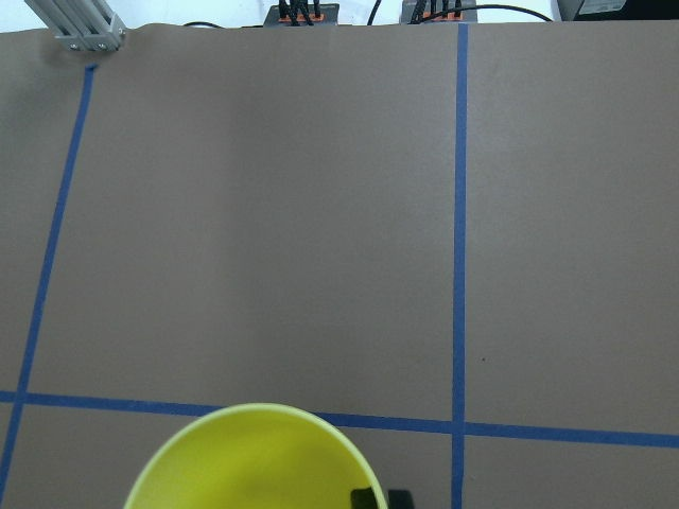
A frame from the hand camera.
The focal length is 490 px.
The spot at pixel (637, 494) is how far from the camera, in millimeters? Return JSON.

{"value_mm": 381}

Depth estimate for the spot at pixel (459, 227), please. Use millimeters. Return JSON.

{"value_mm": 454}

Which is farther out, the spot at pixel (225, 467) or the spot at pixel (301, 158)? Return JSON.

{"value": "spot at pixel (301, 158)"}

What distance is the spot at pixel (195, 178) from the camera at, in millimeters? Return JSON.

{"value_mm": 492}

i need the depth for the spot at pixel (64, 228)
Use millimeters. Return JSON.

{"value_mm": 489}

